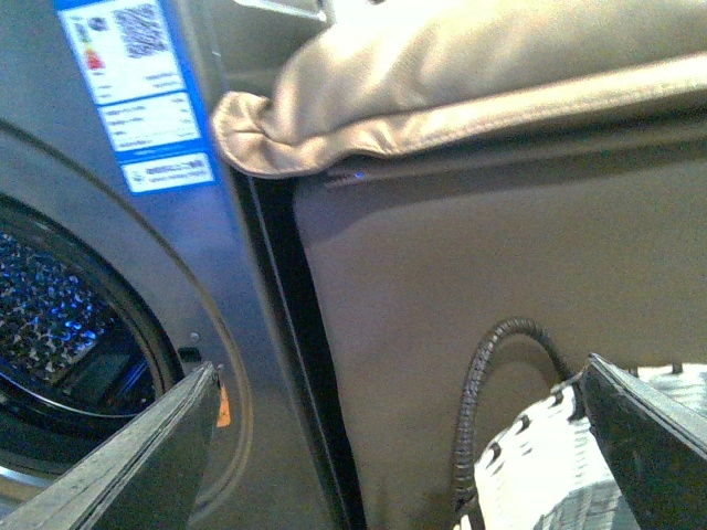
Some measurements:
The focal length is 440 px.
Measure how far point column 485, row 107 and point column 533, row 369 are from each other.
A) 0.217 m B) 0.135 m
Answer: A
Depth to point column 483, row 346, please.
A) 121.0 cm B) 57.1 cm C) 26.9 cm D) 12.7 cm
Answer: C
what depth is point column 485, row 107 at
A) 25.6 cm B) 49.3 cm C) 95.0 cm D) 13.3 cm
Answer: A
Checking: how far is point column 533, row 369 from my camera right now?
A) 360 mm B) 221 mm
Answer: A
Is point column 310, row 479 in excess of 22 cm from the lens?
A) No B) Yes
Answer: B
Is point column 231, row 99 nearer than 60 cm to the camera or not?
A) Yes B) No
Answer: A
